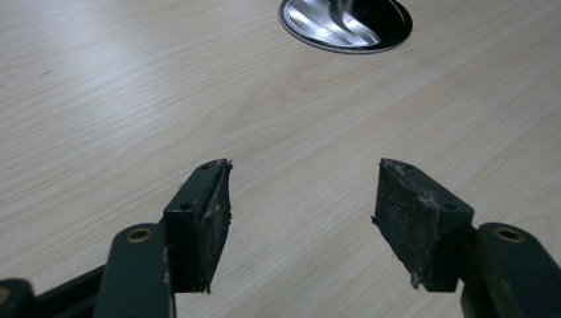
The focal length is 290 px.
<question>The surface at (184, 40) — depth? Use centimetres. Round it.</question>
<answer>29 centimetres.</answer>
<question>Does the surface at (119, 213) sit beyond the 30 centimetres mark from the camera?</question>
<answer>No.</answer>
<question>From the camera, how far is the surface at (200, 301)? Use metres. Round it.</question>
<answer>0.15 metres.</answer>
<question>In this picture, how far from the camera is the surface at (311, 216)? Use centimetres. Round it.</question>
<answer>18 centimetres.</answer>
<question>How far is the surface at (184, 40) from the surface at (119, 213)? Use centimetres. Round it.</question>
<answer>20 centimetres.</answer>
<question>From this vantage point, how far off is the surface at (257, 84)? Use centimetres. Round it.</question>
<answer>25 centimetres.</answer>
